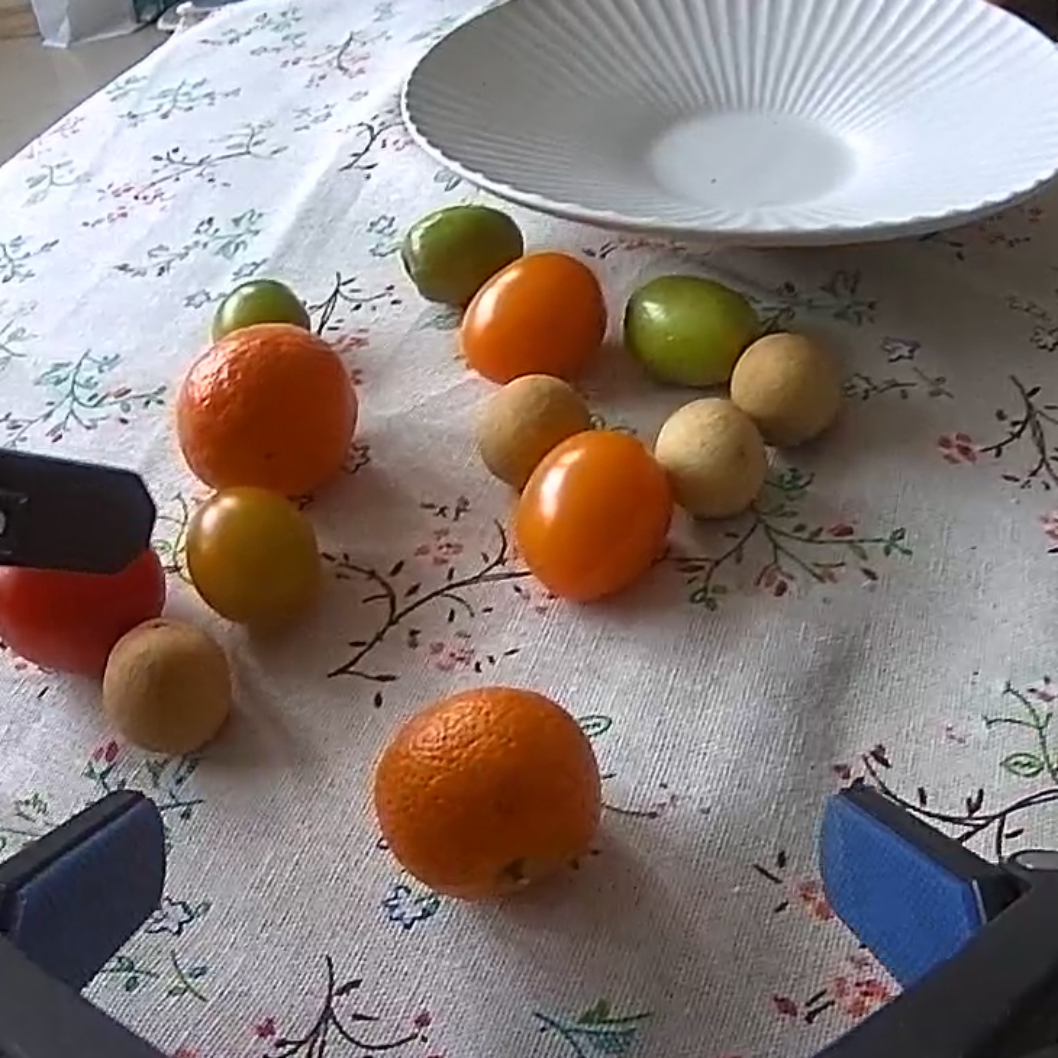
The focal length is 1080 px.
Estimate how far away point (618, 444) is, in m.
0.22
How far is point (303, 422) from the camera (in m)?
0.23
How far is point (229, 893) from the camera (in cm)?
18.7
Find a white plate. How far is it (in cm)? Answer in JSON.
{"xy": [502, 110], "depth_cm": 31.9}
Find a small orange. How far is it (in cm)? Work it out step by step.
Location: (487, 792)
Edge pixels: (379, 826), (597, 760)
Size in pixels = √((597 - 379)² + (826 - 760)²) = 228 px
Real size ≈ 3.6 cm
Distance = focal length · real size / size in pixels = 1080 · 3.6 / 228 = 17.1 cm
